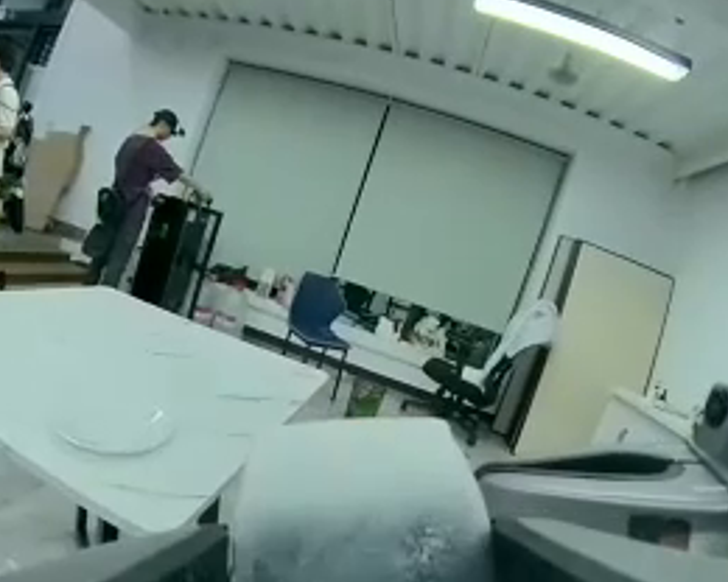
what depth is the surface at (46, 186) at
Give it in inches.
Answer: About 160 inches.
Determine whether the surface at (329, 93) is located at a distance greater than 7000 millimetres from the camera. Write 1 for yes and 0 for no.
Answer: 0
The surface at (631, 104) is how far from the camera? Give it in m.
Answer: About 2.95 metres.
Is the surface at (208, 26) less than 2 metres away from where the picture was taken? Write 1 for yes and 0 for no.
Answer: 0
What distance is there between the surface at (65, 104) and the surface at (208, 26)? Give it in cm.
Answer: About 201 centimetres.
